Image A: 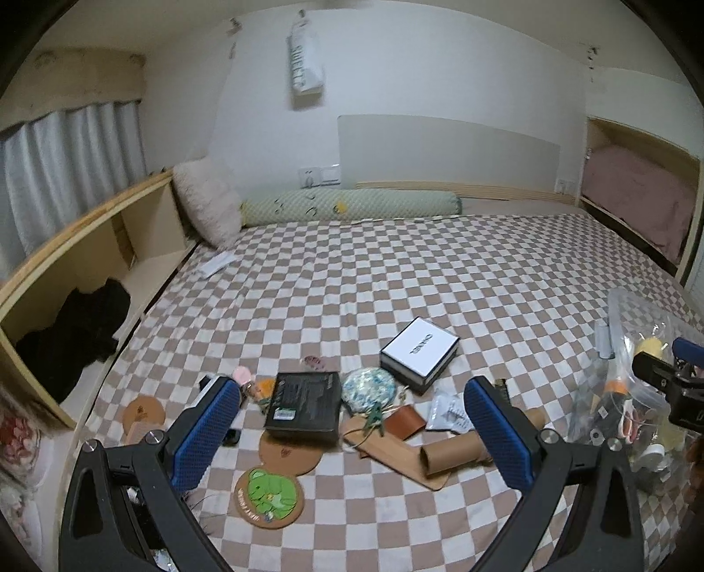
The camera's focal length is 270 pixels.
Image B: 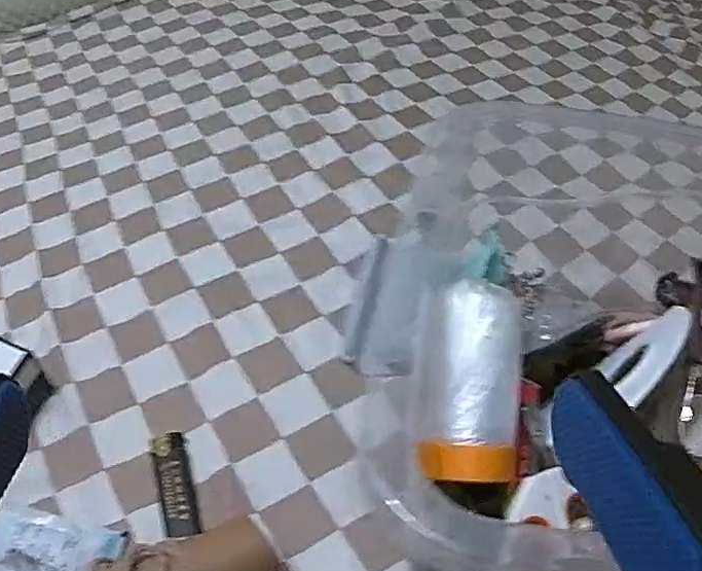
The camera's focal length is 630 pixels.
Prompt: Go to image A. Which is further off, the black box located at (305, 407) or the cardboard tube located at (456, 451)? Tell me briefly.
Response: Farther: the black box

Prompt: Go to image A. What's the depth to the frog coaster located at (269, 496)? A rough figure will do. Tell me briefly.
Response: 28 cm, roughly.

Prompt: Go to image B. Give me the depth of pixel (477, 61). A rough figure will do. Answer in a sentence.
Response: I'd say 76 cm.

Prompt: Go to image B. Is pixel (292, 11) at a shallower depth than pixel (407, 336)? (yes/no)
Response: No

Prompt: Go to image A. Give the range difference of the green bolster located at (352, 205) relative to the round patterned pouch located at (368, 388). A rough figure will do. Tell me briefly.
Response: Looks like 57 cm.

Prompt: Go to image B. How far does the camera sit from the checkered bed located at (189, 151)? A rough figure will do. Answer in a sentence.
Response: I'd say 63 cm.

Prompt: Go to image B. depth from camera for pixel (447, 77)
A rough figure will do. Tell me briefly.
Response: Looks like 73 cm.

